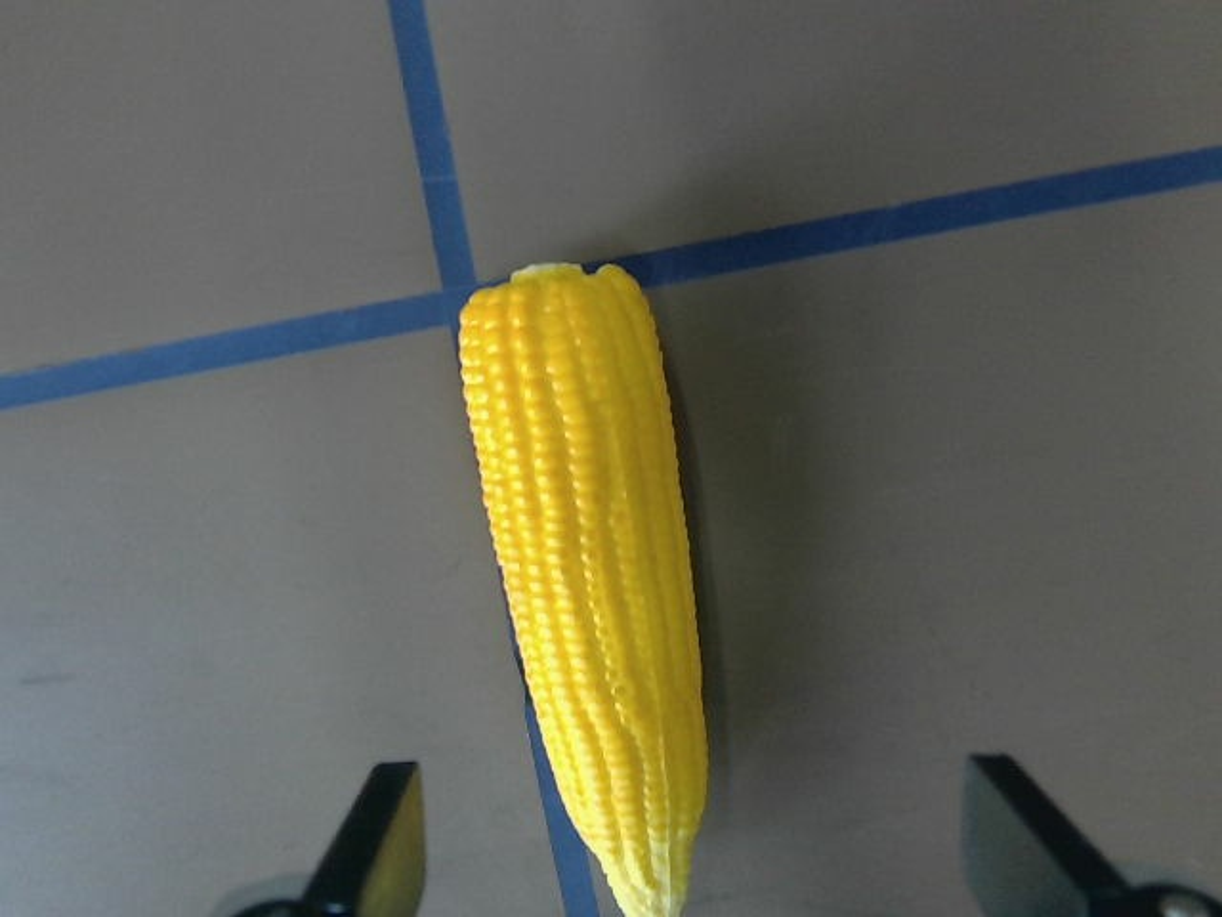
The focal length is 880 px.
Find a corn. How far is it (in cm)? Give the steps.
Position in the image: (566, 396)
Opposite edges: (510, 609), (690, 575)
Size in pixels = sqrt((690 - 510)**2 + (609 - 575)**2) = 183 px
Actual size ~ 4.8 cm
Distance = focal length * actual size / size in pixels = 880 * 4.8 / 183 = 23.1 cm
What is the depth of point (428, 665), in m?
0.269
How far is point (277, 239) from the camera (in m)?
0.253
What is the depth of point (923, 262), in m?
0.252
